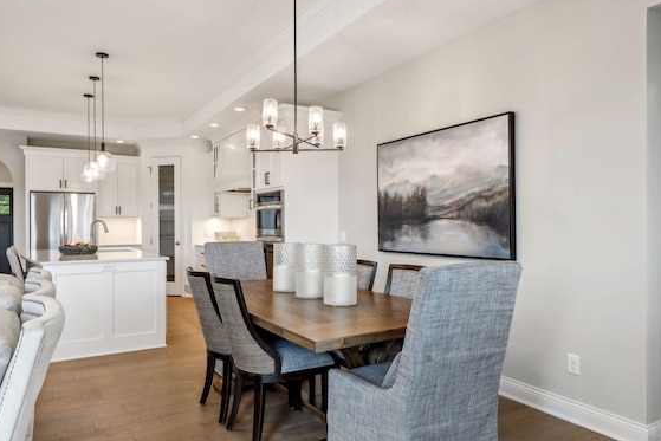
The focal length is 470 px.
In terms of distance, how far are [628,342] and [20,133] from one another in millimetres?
7547

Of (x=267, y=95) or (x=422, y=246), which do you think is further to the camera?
(x=267, y=95)

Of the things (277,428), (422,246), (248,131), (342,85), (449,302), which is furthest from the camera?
(342,85)

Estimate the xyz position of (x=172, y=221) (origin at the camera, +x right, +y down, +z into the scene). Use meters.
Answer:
(-2.52, 0.02, 7.36)

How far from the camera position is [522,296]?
10.2ft

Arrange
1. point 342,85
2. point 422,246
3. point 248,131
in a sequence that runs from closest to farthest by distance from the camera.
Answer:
point 248,131
point 422,246
point 342,85

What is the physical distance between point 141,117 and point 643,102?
21.0ft

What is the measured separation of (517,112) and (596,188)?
747 millimetres

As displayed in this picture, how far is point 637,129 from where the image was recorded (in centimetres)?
245

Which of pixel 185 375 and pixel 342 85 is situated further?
pixel 342 85

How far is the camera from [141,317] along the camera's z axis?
14.3 feet

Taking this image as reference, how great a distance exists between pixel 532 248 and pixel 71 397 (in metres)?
3.24

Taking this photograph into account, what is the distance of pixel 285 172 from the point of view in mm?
4814

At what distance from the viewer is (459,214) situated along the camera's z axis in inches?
136

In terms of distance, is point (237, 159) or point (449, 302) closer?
point (449, 302)

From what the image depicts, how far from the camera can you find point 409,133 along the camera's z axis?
400cm

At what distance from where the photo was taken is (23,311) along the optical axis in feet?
5.40

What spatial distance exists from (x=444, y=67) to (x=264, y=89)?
1.80m

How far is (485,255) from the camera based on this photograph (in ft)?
10.7

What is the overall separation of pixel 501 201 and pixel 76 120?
622cm

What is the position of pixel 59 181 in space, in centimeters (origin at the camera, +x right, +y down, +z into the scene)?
(-415, -60, 708)

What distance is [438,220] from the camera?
12.0 ft

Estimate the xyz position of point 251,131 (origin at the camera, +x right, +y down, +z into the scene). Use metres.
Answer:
(-0.54, -0.60, 3.14)
